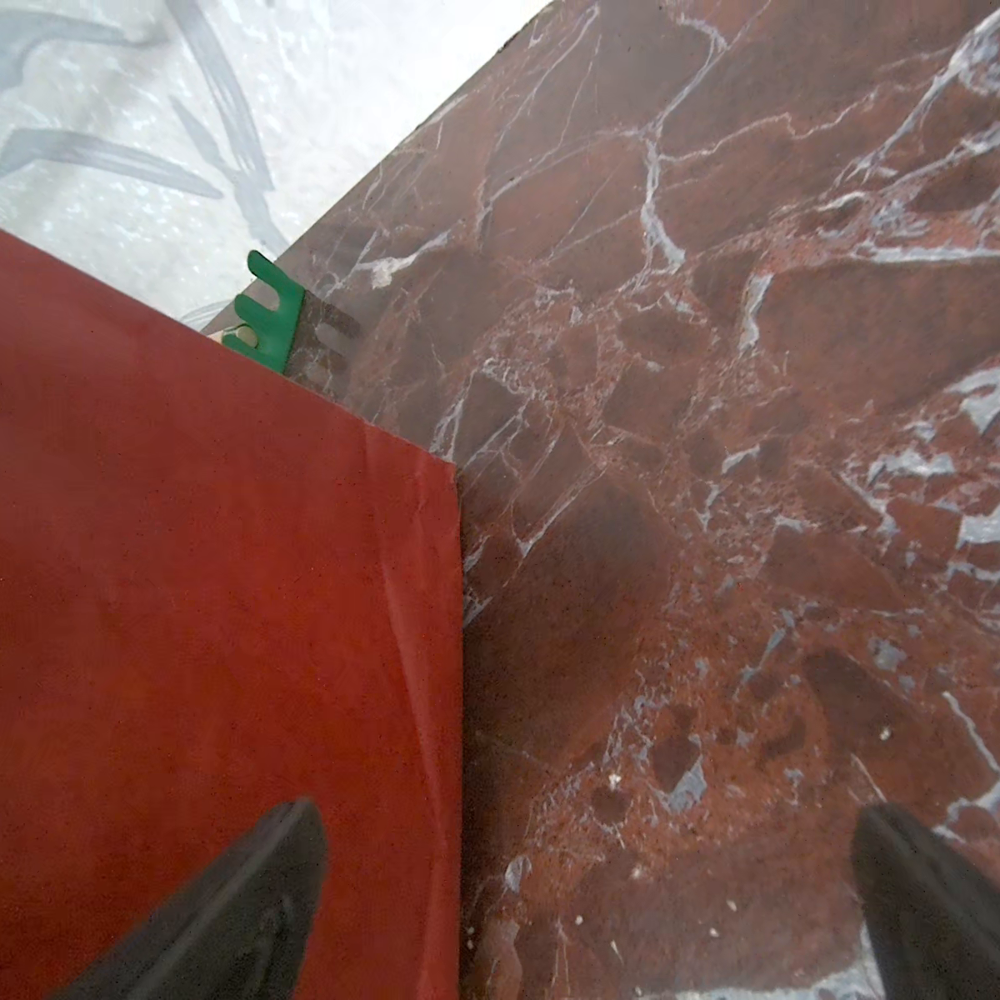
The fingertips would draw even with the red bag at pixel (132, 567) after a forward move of 4.7 centimeters.
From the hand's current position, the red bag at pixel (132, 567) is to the left.
